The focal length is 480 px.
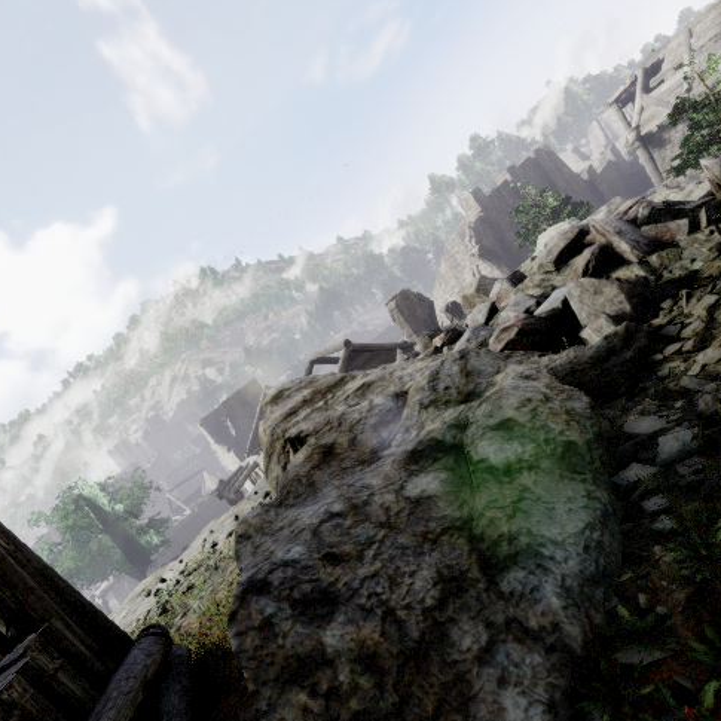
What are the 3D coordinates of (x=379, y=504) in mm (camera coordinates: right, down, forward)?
(95, 754, 2429)

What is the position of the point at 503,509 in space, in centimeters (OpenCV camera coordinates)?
(65, 70, 223)

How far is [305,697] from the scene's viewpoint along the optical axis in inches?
64.1

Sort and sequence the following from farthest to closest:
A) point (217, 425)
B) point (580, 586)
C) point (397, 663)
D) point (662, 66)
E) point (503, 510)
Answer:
point (217, 425) > point (662, 66) > point (503, 510) > point (580, 586) > point (397, 663)

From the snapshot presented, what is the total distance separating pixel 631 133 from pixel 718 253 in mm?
28603

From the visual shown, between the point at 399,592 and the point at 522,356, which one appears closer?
the point at 399,592

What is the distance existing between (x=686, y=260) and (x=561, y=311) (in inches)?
44.7

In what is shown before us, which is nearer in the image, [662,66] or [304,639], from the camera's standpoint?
[304,639]

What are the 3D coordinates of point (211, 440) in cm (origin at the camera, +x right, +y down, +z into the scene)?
(-1458, 794, 4482)

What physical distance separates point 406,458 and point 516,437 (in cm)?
63

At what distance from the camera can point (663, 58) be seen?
32012 millimetres

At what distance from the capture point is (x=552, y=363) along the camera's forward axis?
3.55 m

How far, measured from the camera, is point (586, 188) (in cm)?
4586

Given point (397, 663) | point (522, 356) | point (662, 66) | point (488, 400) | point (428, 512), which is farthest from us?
point (662, 66)

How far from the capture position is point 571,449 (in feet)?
8.25

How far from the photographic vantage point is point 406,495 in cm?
249

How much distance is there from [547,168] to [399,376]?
44.3 metres

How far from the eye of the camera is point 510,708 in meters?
1.57

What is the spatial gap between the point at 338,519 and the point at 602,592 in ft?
3.81

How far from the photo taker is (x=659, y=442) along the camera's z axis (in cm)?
253

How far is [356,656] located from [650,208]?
17.0 ft

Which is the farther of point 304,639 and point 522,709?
point 304,639

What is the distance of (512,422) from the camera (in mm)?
2643
